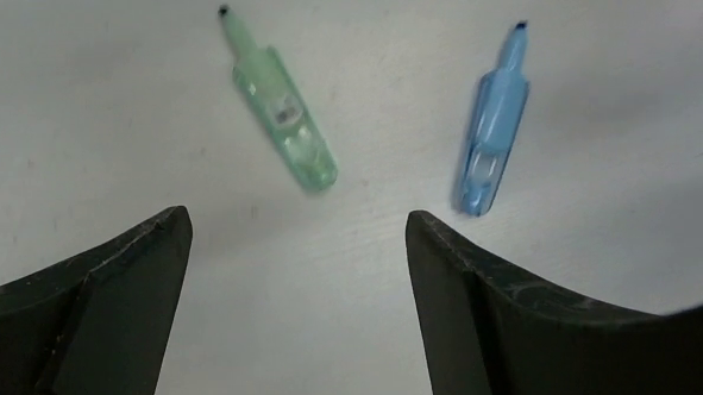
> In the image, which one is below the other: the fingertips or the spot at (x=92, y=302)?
the spot at (x=92, y=302)
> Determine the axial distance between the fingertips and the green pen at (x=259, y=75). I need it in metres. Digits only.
0.117
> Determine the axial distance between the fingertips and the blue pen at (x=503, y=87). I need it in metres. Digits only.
0.122
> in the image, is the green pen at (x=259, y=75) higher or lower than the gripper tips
higher
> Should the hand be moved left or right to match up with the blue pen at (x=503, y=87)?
right
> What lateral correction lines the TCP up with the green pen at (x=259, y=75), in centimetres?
left by 2.5
